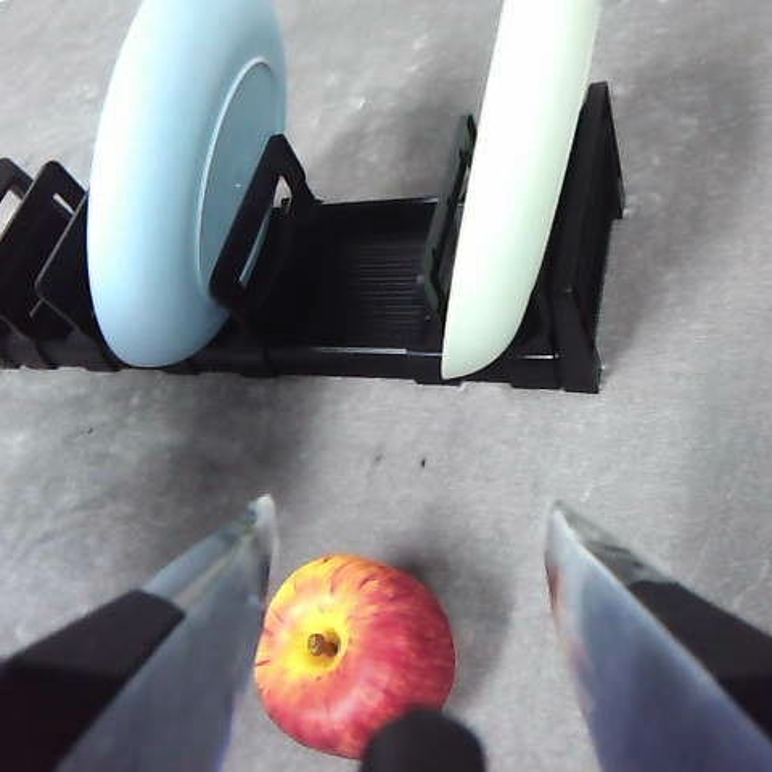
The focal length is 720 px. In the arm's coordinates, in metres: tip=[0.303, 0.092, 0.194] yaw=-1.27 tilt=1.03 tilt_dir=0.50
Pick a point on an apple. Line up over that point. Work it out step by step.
Apple: pixel (354, 653)
Spot straight below the gripper: (553, 727)
Offset right in the picture ≈ -0.058 m
Offset up in the picture ≈ 0.014 m
Picture right, in the arm's axes = (cos(yaw), sin(yaw)) = (cos(-1.27), sin(-1.27)) = (0.296, -0.955)
Picture up, in the arm's axes = (-sin(yaw), cos(yaw)) = (0.955, 0.296)
Move = offset right × picture right + offset up × picture up = -0.058 × (0.296, -0.955) + 0.014 × (0.955, 0.296) = (-0.004, 0.060) m
Target = tip + move = (0.303, 0.092) + (-0.004, 0.060) = (0.299, 0.152) m
Distance to move = √((-0.004)² + 0.060²) = 0.060 m
Lined up already (within 0.02 m)? 0.060 ≥ 0.02, so no
